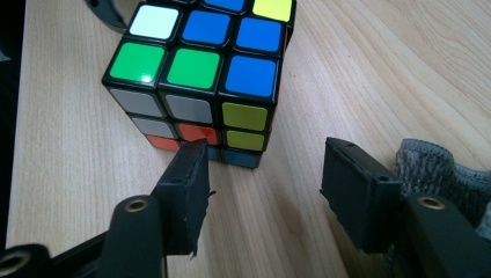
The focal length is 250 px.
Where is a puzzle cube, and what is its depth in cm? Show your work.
Position in the image: (199, 74)
Edges: (116, 51), (279, 86)
Apparent span = √((279 - 116)² + (86 - 51)²) = 167 px
Physical span ≈ 4.7 cm
Distance = focal length × physical span / apparent span = 250 × 4.7 / 167 = 7.0 cm
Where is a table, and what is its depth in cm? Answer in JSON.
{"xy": [359, 70], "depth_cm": 16.3}
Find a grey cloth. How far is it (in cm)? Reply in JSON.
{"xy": [440, 168], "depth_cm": 9.1}
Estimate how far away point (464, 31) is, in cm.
18.7
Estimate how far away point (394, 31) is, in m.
0.181
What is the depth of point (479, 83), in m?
0.166
